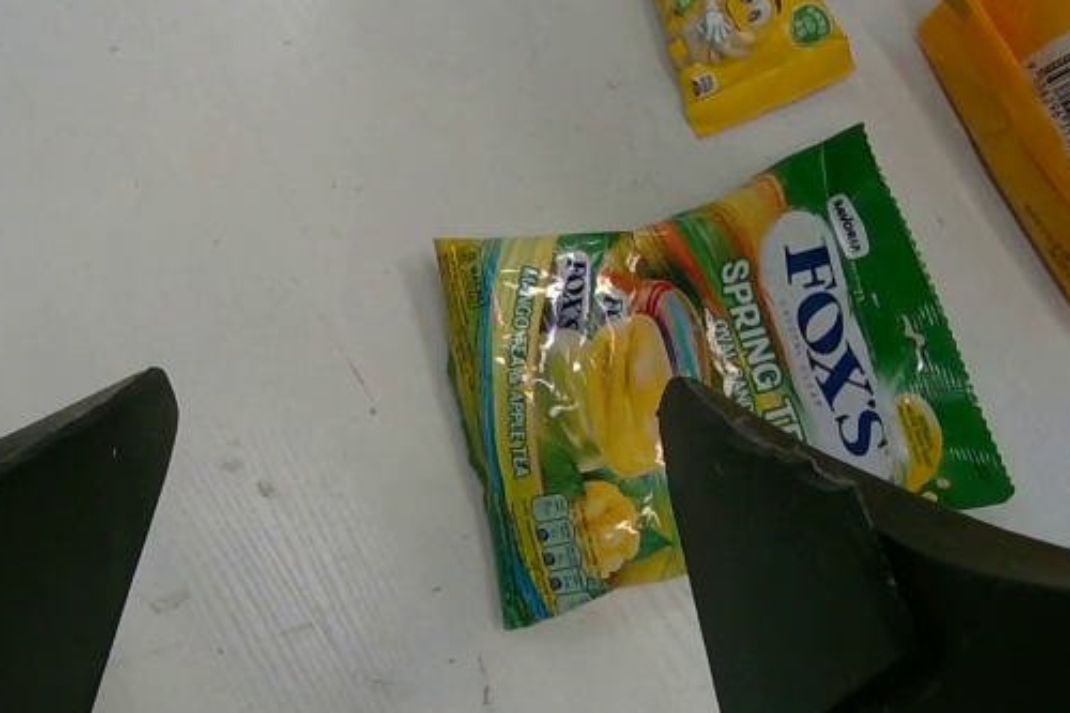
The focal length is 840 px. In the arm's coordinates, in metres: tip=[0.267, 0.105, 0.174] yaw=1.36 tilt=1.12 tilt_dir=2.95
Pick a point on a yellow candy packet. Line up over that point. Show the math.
Yellow candy packet: pixel (756, 43)
Where the gripper would land: (445, 451)
Gap right in the picture ≈ 0.115 m
Gap up in the picture ≈ 0.149 m
Picture right, in the arm's axes = (cos(yaw), sin(yaw)) = (cos(1.36), sin(1.36)) = (0.209, 0.978)
Picture up, in the arm's axes = (-sin(yaw), cos(yaw)) = (-0.978, 0.209)
Move = gap right × picture right + gap up × picture up = 0.115 × (0.209, 0.978) + 0.149 × (-0.978, 0.209) = (-0.122, 0.144) m
Goal = tip + move = (0.267, 0.105) + (-0.122, 0.144) = (0.145, 0.249) m
Length of the move = √((-0.122)² + 0.144²) = 0.189 m
Lined up to begin with (within 0.02 m)? 0.189 ≥ 0.02, so no
